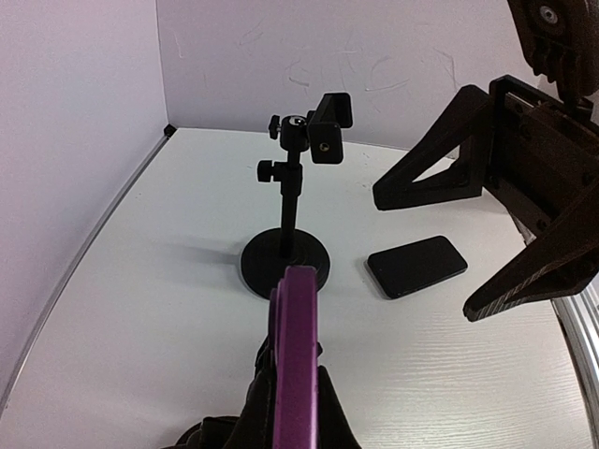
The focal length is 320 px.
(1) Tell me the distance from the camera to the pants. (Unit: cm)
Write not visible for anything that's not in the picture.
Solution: not visible
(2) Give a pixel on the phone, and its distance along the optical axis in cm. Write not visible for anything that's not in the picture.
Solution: (299, 319), 6.3 centimetres
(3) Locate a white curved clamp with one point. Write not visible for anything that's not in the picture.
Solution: not visible
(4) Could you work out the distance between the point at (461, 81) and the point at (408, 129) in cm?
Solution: around 16.7 centimetres
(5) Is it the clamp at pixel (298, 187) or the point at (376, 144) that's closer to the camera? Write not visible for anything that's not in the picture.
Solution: the clamp at pixel (298, 187)
